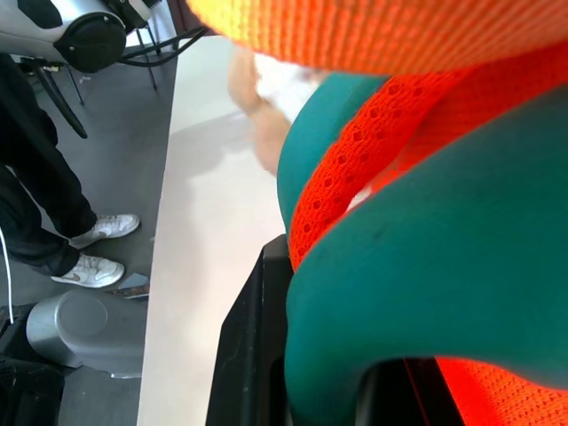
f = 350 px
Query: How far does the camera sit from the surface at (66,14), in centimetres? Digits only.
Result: 28
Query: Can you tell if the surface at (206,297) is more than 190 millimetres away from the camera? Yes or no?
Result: Yes.
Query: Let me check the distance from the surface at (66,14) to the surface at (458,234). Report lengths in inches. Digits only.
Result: 14
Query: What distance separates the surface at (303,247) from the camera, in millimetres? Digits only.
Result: 69
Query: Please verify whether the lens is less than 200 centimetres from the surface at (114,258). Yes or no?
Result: Yes.
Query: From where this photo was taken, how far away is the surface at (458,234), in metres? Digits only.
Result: 0.04
